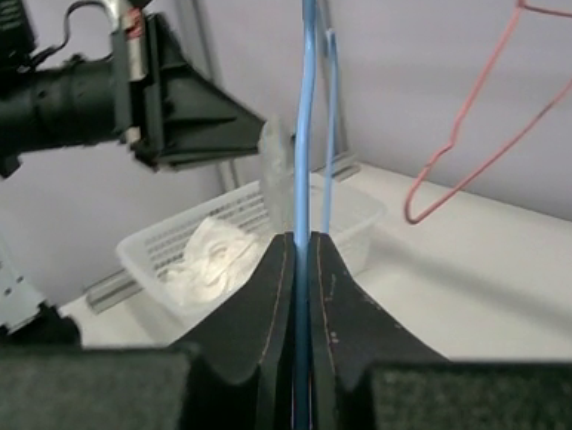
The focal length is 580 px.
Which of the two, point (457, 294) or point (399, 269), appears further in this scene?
point (399, 269)

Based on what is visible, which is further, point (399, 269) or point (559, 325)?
point (399, 269)

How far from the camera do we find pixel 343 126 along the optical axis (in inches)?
51.14

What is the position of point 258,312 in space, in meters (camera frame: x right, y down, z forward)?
(-0.004, 0.016, 0.096)

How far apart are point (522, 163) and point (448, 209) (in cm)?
14.9

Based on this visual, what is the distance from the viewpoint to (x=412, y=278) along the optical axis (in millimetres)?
863

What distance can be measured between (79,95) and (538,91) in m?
0.756

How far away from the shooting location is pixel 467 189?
108.6cm

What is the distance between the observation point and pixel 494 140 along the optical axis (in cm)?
99.9

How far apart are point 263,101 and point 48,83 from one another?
0.802 m

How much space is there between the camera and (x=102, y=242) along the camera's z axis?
3.376 feet

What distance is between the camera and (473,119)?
101.4 cm

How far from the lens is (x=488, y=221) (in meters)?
0.968

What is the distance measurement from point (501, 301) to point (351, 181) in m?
0.480

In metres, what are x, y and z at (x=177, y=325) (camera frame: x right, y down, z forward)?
(-0.158, 0.160, 0.858)

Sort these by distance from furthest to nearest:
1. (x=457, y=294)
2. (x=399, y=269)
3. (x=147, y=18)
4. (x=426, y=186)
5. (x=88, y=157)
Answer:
(x=426, y=186) → (x=88, y=157) → (x=399, y=269) → (x=457, y=294) → (x=147, y=18)

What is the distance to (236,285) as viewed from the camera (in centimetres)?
85.9

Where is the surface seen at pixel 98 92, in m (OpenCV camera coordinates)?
(-0.123, -0.081, 0.380)

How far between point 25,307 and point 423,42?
781 mm

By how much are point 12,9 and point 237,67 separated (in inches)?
29.85

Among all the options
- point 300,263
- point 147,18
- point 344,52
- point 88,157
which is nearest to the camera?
point 300,263

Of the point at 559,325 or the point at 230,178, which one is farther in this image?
the point at 230,178

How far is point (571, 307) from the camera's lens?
744 mm
